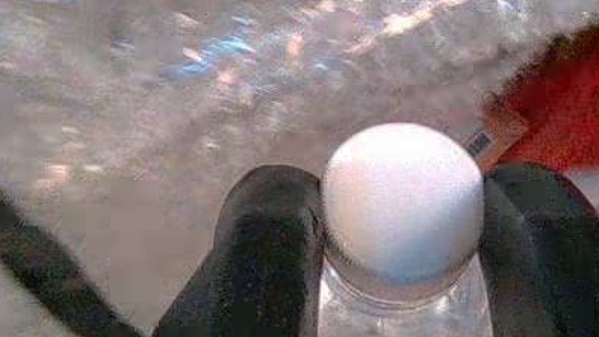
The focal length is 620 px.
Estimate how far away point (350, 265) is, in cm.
9.2
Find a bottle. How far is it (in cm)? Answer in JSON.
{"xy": [401, 293], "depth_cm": 9.3}
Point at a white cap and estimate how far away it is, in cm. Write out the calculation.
Location: (401, 186)
Edge pixels: (403, 124), (403, 299)
Size in pixels = 299 - 124 = 175 px
Physical size: about 2.7 cm
Depth = focal length * physical size / size in pixels = 620 * 2.7 / 175 = 9.6 cm
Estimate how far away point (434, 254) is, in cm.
9.1
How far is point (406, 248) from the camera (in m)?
0.090
